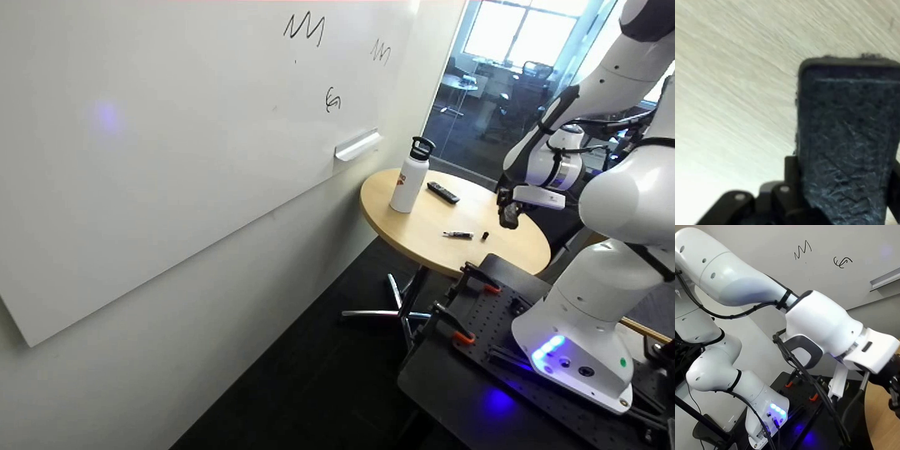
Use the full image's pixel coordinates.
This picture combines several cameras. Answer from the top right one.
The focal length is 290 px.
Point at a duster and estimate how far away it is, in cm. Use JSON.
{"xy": [850, 144], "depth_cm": 13.7}
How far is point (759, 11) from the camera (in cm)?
24.1
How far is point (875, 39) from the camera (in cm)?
24.9
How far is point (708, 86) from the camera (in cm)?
28.7
